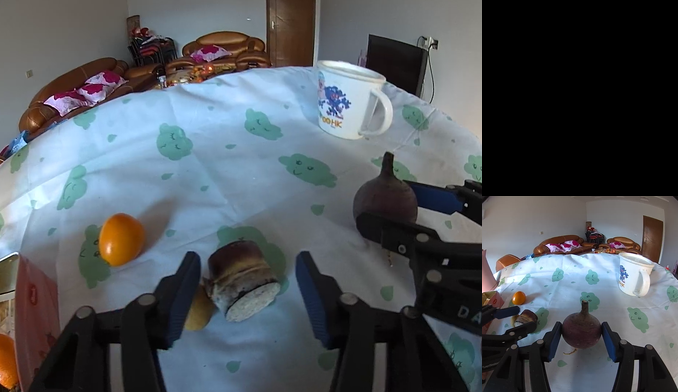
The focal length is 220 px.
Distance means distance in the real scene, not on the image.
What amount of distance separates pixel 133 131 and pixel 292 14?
4211 mm

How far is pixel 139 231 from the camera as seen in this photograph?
0.151 meters

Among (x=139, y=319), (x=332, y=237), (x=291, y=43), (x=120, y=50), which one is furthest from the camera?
(x=291, y=43)

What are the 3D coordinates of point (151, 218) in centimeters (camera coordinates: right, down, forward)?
(-7.9, 1.9, 18.5)

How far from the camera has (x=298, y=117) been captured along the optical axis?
1.040 feet

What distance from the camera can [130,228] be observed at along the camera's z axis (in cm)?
14.5

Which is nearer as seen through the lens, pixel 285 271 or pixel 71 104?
pixel 285 271

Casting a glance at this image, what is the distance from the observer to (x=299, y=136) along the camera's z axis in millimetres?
278

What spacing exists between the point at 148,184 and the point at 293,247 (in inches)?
6.22

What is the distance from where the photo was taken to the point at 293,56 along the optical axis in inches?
135.09

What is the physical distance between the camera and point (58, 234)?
17.3 centimetres

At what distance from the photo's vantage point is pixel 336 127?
271 mm

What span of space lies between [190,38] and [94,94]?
231.2cm

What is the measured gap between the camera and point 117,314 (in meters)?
0.067

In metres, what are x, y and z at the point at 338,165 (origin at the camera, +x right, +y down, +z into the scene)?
(0.108, -0.034, 0.229)

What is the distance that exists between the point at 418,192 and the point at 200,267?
161 mm

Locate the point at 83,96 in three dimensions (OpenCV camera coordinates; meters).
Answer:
(-1.687, -1.062, 1.763)

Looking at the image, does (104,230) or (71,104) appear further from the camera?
(71,104)

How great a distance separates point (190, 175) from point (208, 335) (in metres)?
0.157

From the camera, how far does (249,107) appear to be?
11.92 inches

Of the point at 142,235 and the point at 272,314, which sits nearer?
the point at 272,314

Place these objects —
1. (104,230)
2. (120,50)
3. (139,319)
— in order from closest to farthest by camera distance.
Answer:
(139,319) → (104,230) → (120,50)

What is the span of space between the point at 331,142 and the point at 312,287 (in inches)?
9.14
